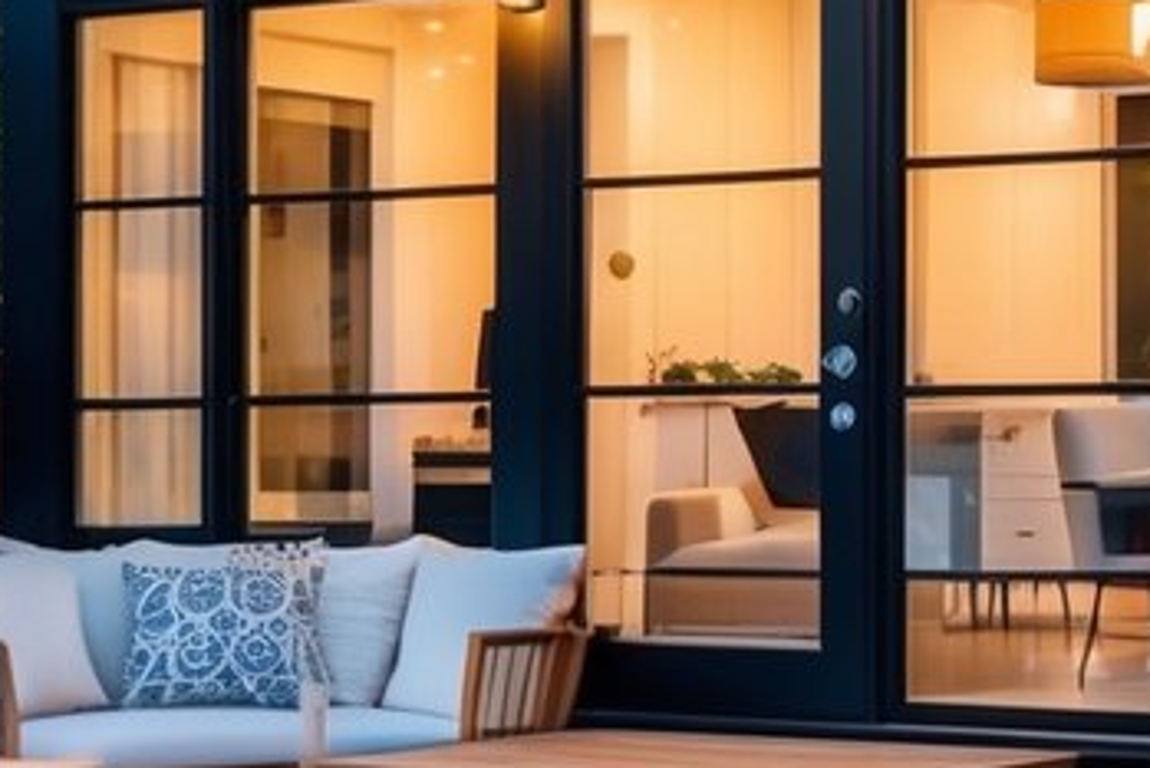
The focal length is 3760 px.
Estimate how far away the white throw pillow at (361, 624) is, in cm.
968.0
